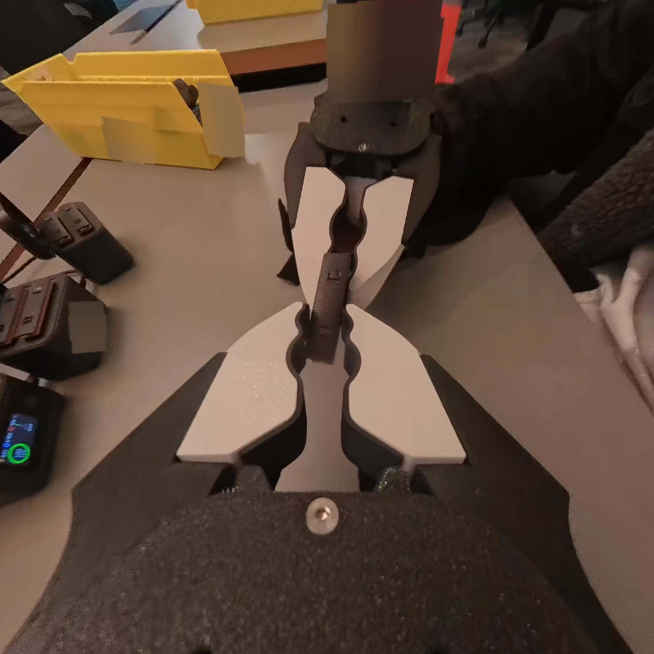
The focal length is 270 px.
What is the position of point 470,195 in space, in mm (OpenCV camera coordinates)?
(157, -144, 299)

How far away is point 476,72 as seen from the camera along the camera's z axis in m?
2.186

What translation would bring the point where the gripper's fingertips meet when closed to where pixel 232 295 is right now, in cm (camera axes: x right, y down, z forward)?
(-9.3, -2.2, 12.8)

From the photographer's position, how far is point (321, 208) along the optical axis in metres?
0.163

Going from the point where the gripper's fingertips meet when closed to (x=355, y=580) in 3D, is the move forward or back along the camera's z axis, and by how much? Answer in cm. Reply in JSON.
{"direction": "back", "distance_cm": 10.2}

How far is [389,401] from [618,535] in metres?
0.190

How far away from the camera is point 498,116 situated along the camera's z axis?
0.816ft

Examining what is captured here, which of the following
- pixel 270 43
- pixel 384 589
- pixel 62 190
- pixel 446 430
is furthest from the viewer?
pixel 270 43

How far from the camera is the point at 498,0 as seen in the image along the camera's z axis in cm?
281.1

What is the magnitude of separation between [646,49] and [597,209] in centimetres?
12.7

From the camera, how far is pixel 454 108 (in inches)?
9.40

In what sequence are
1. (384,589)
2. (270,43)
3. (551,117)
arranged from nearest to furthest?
(384,589), (551,117), (270,43)

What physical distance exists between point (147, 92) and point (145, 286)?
0.759 ft

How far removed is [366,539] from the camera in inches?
1.82

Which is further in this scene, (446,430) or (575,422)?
(575,422)

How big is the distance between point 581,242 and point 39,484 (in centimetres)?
47.0

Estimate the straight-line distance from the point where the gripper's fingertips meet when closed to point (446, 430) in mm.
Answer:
88

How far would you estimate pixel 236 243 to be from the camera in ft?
1.020

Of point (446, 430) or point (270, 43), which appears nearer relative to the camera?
point (446, 430)

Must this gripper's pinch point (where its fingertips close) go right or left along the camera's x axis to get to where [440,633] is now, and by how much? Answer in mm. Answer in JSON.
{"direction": "right", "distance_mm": 17}

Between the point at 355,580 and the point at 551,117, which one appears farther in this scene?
the point at 551,117

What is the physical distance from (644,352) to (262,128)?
0.540m

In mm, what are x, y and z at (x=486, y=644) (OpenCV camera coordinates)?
(21, 43, 37)

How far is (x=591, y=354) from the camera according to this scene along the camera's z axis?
8.19 inches

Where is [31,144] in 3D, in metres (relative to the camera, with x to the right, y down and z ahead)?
(-0.541, -0.334, 0.502)

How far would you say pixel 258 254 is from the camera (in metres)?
0.299

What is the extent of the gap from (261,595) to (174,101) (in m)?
0.444
